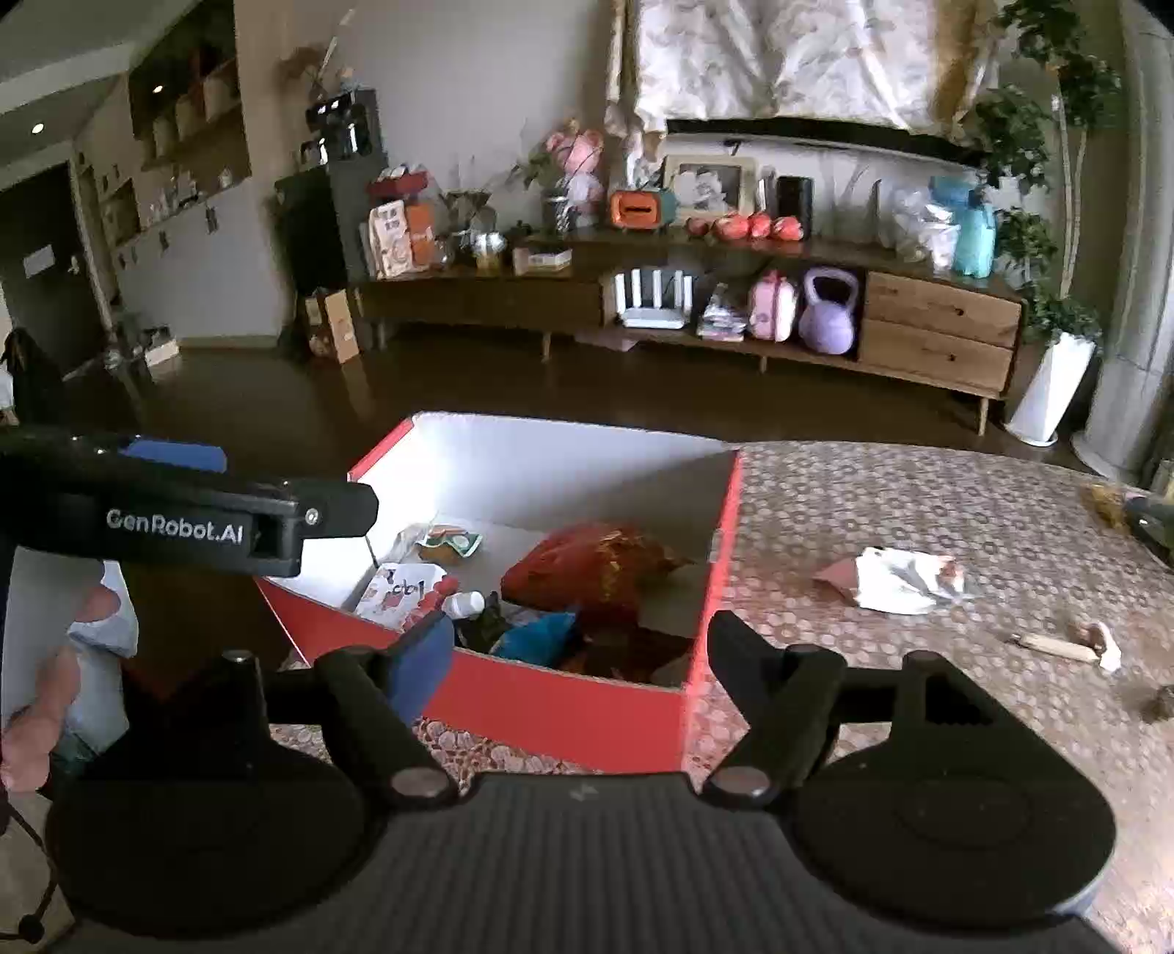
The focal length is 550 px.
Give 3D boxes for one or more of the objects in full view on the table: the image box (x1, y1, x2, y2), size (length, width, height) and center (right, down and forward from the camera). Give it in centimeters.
- crumpled white plastic package: [814, 547, 973, 615], [12.4, 3.4, 4.8], [23.5, 8.5, 36.2] cm

